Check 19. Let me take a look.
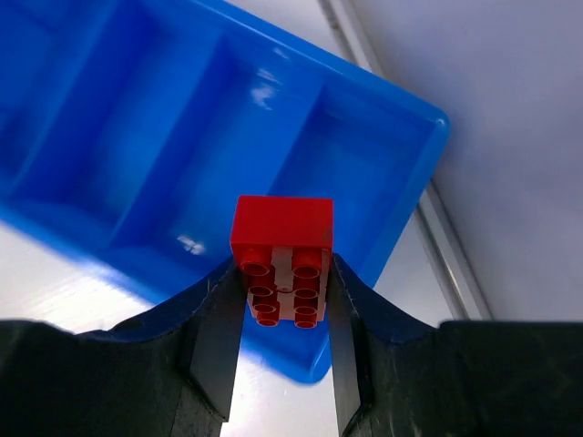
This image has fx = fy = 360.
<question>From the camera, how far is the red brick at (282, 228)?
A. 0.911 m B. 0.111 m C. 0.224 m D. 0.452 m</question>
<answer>B</answer>
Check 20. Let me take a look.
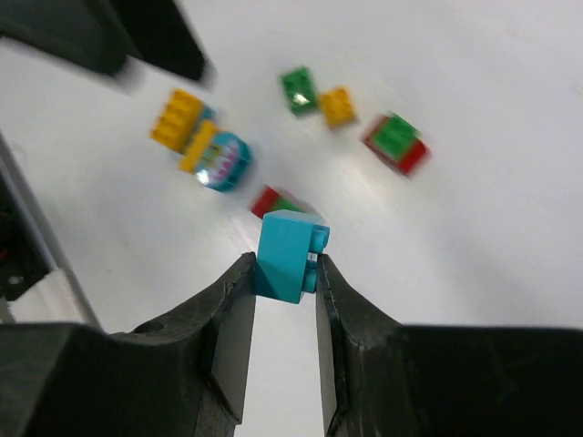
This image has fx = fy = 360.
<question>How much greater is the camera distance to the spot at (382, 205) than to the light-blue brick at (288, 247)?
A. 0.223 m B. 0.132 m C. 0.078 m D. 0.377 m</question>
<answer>A</answer>
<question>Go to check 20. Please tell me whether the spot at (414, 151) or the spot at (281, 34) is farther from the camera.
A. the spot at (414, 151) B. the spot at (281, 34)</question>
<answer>B</answer>
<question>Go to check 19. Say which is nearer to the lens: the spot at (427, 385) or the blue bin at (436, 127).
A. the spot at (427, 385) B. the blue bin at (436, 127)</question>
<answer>A</answer>
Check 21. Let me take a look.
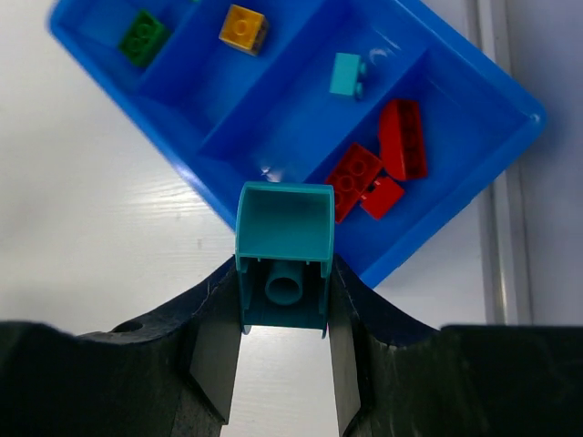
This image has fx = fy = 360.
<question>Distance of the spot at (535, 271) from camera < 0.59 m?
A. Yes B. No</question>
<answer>A</answer>
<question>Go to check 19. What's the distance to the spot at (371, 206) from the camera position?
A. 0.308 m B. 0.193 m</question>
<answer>A</answer>
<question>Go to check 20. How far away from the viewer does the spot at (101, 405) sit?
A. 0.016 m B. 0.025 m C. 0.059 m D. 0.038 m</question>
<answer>D</answer>
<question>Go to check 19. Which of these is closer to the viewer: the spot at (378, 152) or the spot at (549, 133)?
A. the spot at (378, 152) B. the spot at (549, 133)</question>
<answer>B</answer>
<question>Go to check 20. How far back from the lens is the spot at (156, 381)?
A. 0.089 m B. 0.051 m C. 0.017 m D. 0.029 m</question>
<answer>B</answer>
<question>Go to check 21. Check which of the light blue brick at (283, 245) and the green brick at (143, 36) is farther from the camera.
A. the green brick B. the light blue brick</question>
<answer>A</answer>
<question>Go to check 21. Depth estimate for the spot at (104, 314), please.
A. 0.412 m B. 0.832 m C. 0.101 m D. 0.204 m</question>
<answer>A</answer>
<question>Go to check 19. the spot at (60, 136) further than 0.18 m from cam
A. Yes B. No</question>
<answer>A</answer>
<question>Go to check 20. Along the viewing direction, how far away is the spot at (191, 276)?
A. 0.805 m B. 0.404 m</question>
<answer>B</answer>
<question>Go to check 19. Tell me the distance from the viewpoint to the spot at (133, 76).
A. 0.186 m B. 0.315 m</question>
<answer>B</answer>
